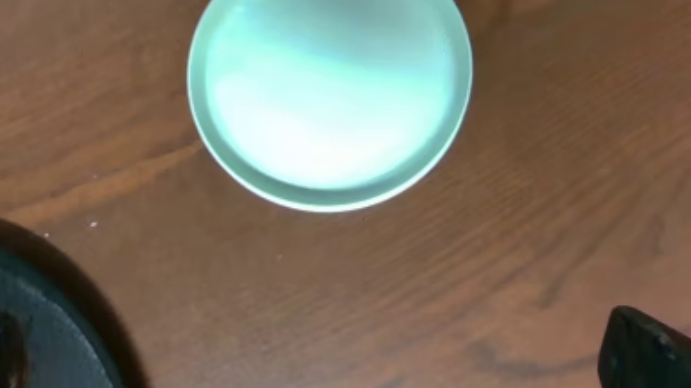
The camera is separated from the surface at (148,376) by 37.9 cm.
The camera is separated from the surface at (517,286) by 38.0 cm.
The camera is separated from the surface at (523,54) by 40.2 cm.
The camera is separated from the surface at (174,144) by 40.2 cm.
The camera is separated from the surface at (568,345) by 37.5 cm.
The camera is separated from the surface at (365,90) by 39.2 cm.
